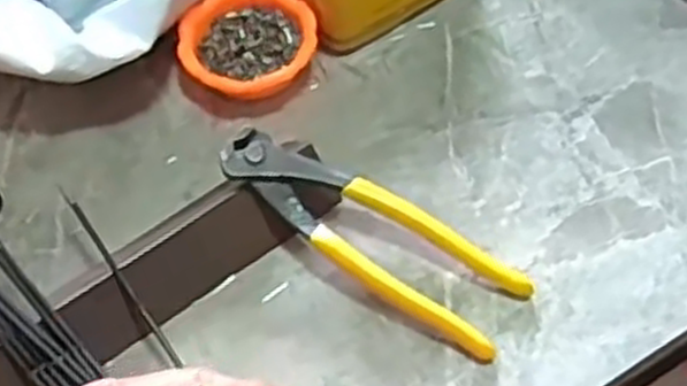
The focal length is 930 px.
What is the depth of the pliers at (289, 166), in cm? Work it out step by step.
Opposite edges: (248, 128), (519, 299)
Actual size parallel to the image plane ~ 15.8 cm
Apparent size = sqrt((519 - 248)**2 + (299 - 128)**2) = 320 px
Depth = focal length * actual size / apparent size = 930 * 15.8 / 320 = 45.9 cm
